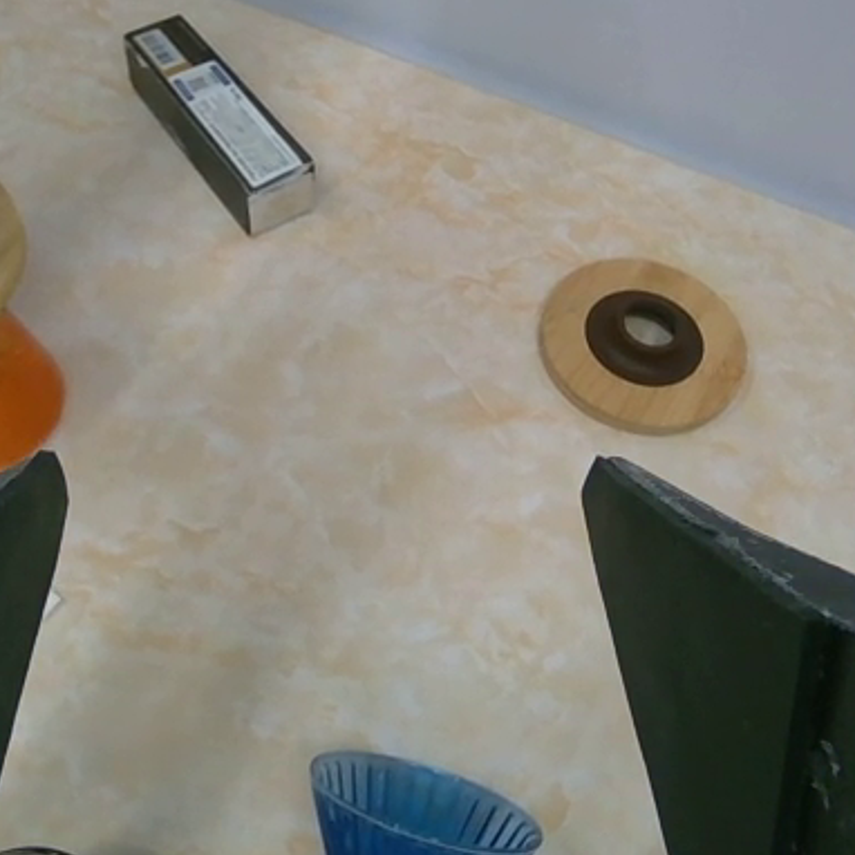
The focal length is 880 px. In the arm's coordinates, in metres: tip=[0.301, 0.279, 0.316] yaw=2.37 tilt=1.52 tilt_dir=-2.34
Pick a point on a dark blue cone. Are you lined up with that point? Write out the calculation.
Dark blue cone: at (374, 829)
Spot straight below the gripper: (329, 786)
Offset right in the image ≈ 0.017 m
Offset up in the image ≈ -0.021 m
Image right, in the arm's axes = (cos(yaw), sin(yaw)) = (cos(2.37), sin(2.37)) = (-0.717, 0.697)
Image up, in the arm's axes = (-sin(yaw), cos(yaw)) = (-0.697, -0.717)
Move = offset right * image right + offset up * image up = 0.017 * (-0.717, 0.697) + (-0.021) * (-0.697, -0.717) = (0.002, 0.027) m
Goal = tip + move = (0.301, 0.279) + (0.002, 0.027) = (0.303, 0.306) m
Distance to move = sqrt(0.002^2 + 0.027^2) = 0.027 m
Lined up (within 0.02 m)? 0.027 >= 0.02, so no
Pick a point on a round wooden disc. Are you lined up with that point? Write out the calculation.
Round wooden disc: at (656, 410)
Spot straight below the gripper: (329, 786)
Offset right in the image ≈ 0.181 m
Offset up in the image ≈ 0.197 m
Image right, in the arm's axes = (cos(yaw), sin(yaw)) = (cos(2.37), sin(2.37)) = (-0.717, 0.697)
Image up, in the arm's axes = (-sin(yaw), cos(yaw)) = (-0.697, -0.717)
Move = offset right * image right + offset up * image up = 0.181 * (-0.717, 0.697) + 0.197 * (-0.697, -0.717) = (-0.267, -0.015) m
Goal = tip + move = (0.301, 0.279) + (-0.267, -0.015) = (0.034, 0.264) m
Distance to move = sqrt((-0.267)^2 + (-0.015)^2) = 0.267 m
Lined up (within 0.02 m)? 0.267 >= 0.02, so no
